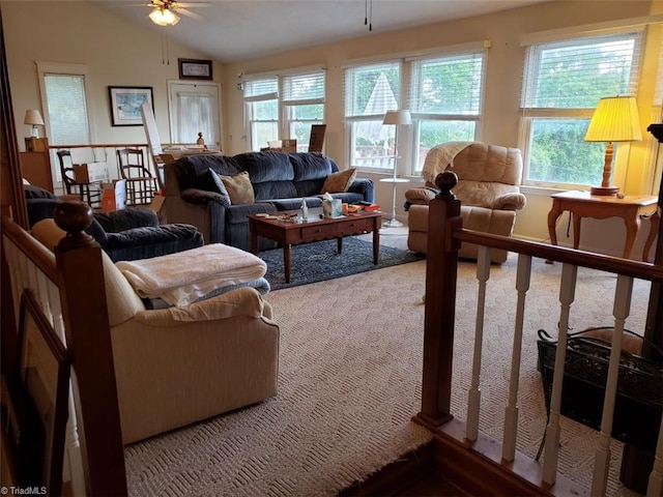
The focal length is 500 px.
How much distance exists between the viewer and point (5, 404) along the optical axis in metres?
2.22

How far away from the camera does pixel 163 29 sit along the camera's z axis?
8.80 m

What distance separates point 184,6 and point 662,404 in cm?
702

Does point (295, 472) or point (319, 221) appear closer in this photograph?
point (295, 472)

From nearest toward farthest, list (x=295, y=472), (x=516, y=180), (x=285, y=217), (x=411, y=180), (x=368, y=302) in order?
(x=295, y=472) → (x=368, y=302) → (x=285, y=217) → (x=516, y=180) → (x=411, y=180)

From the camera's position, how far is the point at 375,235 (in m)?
4.44

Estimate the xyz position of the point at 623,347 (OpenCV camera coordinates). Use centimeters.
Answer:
(127, 43, 218)

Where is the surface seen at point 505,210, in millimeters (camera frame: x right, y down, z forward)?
(1521, -331, 4379)

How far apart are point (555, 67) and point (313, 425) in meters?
4.35

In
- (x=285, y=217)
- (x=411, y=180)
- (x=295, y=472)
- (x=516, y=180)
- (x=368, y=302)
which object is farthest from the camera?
(x=411, y=180)

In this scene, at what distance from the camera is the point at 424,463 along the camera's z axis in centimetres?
194

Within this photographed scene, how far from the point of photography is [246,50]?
884 cm

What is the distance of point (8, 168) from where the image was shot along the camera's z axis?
2.42 metres

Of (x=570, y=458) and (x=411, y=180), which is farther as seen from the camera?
(x=411, y=180)

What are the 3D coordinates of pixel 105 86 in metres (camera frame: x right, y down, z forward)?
(-3.92, -2.81, 8.65)

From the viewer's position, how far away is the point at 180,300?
2.15 m

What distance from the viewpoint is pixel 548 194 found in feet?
16.6

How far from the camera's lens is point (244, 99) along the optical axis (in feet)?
31.1

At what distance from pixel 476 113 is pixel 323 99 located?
9.03 ft

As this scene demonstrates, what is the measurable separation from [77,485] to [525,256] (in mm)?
1541

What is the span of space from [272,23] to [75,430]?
6921mm

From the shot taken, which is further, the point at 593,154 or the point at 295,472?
the point at 593,154

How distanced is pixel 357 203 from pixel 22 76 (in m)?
6.20
